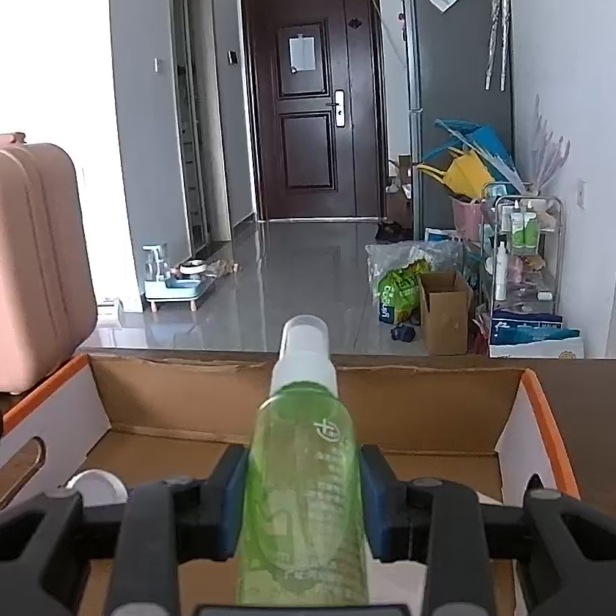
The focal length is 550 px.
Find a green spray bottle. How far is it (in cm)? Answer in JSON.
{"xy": [302, 496], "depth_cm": 11.7}
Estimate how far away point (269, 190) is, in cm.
478.8
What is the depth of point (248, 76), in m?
4.411
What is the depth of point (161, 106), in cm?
304.0
